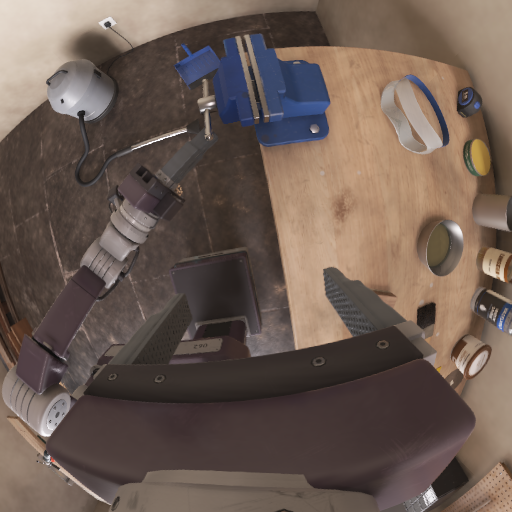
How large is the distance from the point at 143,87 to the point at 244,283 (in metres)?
1.357

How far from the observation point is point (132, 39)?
91.7 cm

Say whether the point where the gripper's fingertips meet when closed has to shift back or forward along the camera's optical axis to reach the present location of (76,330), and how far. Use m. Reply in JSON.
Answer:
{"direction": "forward", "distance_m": 0.059}

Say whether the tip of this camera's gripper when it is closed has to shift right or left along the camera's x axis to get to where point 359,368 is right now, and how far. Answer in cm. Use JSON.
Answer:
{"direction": "right", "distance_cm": 2.9}

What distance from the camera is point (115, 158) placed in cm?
120.1

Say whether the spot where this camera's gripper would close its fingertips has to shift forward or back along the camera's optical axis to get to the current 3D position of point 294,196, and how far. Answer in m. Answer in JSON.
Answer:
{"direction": "forward", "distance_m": 0.219}

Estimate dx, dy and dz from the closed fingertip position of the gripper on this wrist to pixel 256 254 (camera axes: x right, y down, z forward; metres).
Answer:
(0.003, -0.040, 1.146)

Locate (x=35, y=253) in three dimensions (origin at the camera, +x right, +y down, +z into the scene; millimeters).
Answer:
(-1842, -21, 1352)

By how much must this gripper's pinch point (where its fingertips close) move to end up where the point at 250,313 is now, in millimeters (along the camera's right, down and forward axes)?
(-27, 256, 967)

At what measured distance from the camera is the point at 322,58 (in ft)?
1.097

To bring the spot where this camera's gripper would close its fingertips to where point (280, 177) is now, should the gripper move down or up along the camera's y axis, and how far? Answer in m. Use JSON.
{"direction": "up", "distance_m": 0.169}

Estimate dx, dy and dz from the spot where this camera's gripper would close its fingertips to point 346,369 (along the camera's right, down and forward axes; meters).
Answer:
(0.025, 0.000, -0.127)

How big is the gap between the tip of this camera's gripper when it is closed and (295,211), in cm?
26.0

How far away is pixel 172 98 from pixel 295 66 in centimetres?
119.3

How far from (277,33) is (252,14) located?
0.820 feet

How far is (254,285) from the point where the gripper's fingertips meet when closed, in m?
1.090

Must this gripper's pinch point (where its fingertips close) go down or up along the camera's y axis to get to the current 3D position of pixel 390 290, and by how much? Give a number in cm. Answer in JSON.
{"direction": "down", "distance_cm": 4.2}

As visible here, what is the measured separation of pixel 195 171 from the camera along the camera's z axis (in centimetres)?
122.6

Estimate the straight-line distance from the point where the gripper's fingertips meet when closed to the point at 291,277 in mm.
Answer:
262

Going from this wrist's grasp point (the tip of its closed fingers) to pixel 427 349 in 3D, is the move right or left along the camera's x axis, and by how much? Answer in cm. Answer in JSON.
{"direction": "right", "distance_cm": 6.2}
